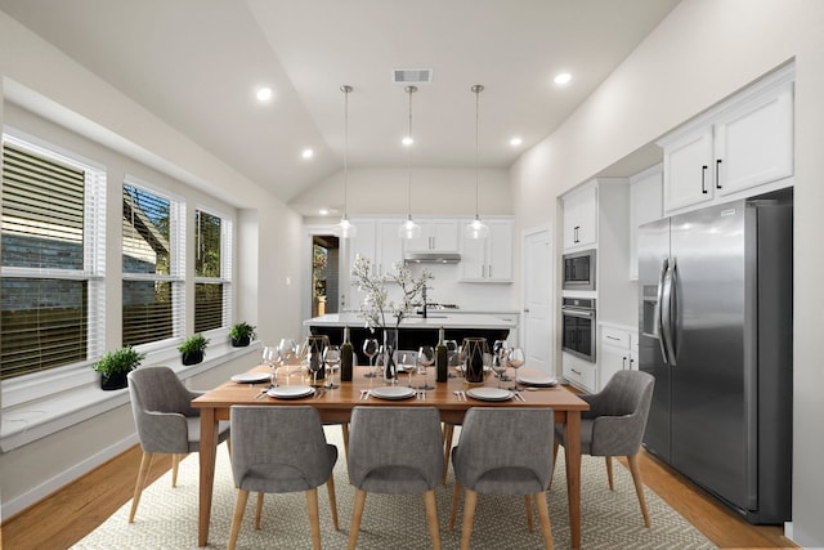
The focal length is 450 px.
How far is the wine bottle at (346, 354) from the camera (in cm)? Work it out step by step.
Endpoints: (346, 326), (345, 382)
Actual span ≈ 32.0 cm
Span in the image = √((346 - 345)² + (382 - 326)²) = 56 px
Distance = focal length · actual span / span in the image = 450 · 32.0 / 56 = 257.1 cm
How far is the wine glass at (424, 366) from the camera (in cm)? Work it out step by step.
Endpoints: (426, 346), (426, 389)
Actual span ≈ 24.0 cm
Span in the image = 389 - 346 = 43 px
Distance = focal length · actual span / span in the image = 450 · 24.0 / 43 = 251.2 cm
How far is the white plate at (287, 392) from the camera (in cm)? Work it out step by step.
Endpoints: (265, 392), (315, 392)
Actual span ≈ 24.4 cm
Span in the image = 315 - 265 = 50 px
Distance = focal length · actual span / span in the image = 450 · 24.4 / 50 = 219.6 cm
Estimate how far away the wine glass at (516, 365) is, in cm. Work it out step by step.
Endpoints: (516, 347), (516, 388)
Actual span ≈ 22.6 cm
Span in the image = 388 - 347 = 41 px
Distance = focal length · actual span / span in the image = 450 · 22.6 / 41 = 248.0 cm
